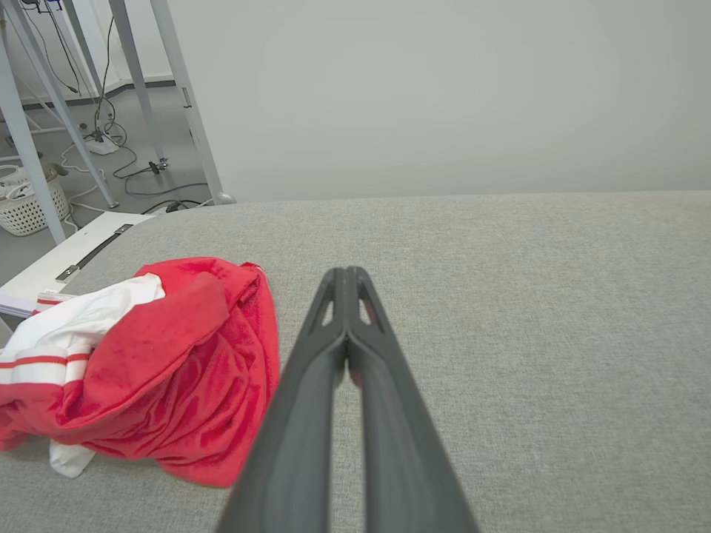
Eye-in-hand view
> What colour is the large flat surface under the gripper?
The surface is grey.
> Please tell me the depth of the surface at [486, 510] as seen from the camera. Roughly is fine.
8 inches
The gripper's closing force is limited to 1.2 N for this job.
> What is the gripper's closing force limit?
The closing force limit is 1.2 N.
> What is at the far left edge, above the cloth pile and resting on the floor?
A basket with holes.
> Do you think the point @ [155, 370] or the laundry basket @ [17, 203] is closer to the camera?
The point @ [155, 370]
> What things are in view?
There is a gripper, a crumpled pile of fabric, a fabric-covered surface, a panel, metal legs, cables and a basket.
